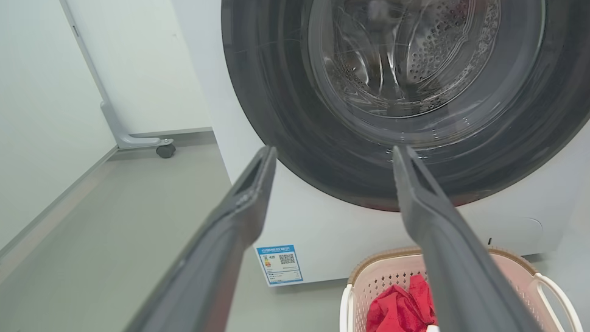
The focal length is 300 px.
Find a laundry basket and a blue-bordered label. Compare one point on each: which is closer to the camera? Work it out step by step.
Laundry basket: at (387, 270), depth ≈ 50.7 cm
Blue-bordered label: at (279, 261), depth ≈ 57.7 cm
Compare the depths: 50.7 < 57.7
Closer to the camera: laundry basket
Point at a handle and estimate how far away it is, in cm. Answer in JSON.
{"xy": [541, 279], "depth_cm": 43.0}
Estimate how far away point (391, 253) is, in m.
0.506
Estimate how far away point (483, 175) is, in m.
0.448
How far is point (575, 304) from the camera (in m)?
0.556
